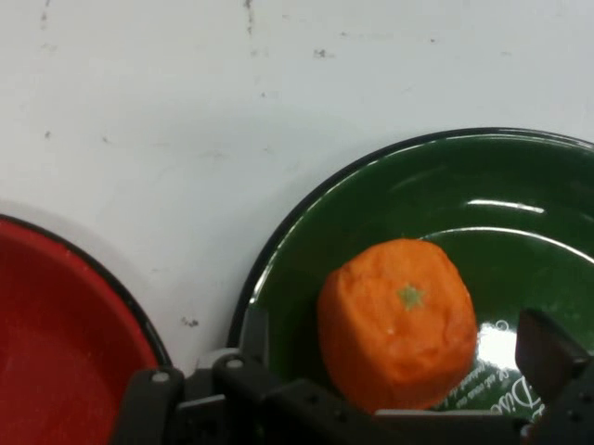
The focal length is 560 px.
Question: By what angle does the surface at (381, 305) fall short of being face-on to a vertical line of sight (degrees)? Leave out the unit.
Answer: 2

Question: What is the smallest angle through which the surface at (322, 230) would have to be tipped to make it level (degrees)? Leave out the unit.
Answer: 53

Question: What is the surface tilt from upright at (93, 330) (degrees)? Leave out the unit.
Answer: 38

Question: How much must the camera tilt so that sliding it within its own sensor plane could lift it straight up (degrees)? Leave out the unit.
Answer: 65

